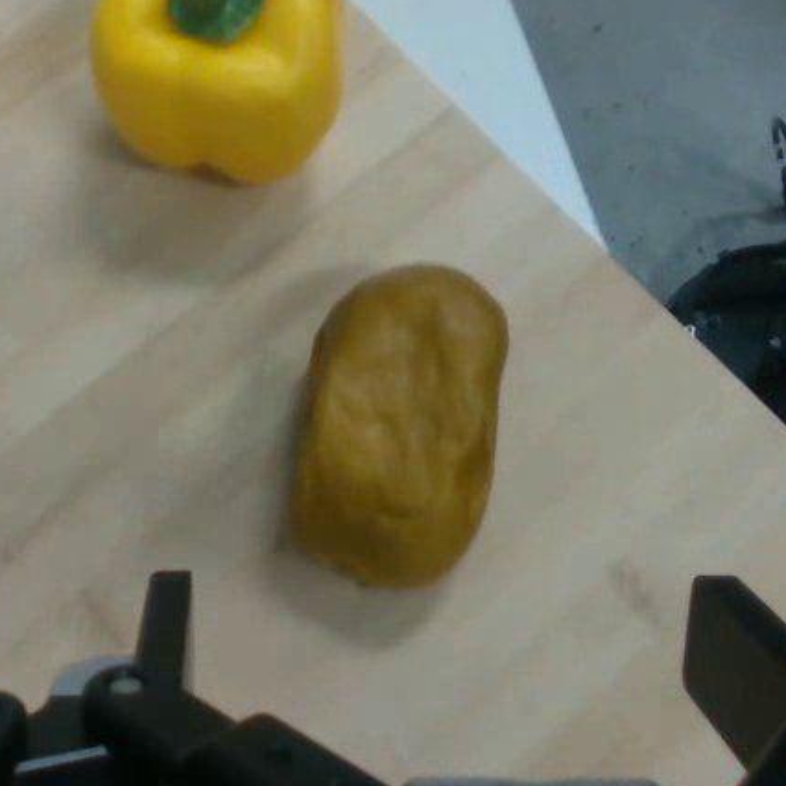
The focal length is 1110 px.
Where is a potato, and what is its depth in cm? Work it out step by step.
Location: (408, 351)
Opposite edges: (380, 584), (418, 266)
Span in pixels = sqrt((418 - 380)**2 + (584 - 266)**2) = 320 px
Actual span ~ 9.0 cm
Depth = focal length * actual span / span in pixels = 1110 * 9.0 / 320 = 31.2 cm
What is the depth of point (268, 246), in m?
0.365
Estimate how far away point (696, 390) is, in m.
0.347
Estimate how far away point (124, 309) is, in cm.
35.9
